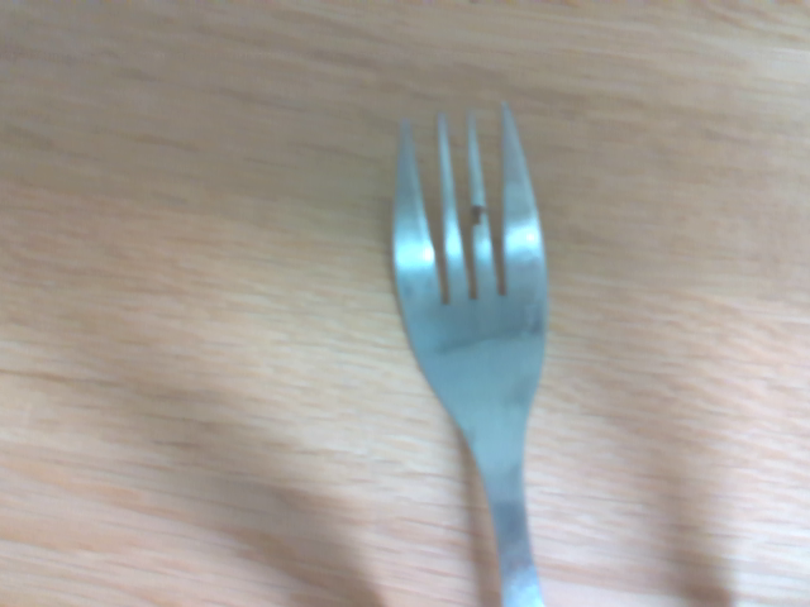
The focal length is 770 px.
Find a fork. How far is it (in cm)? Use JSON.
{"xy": [479, 347], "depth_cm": 14.9}
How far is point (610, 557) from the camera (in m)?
0.150
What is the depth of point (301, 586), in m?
0.151
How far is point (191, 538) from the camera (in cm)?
15.2
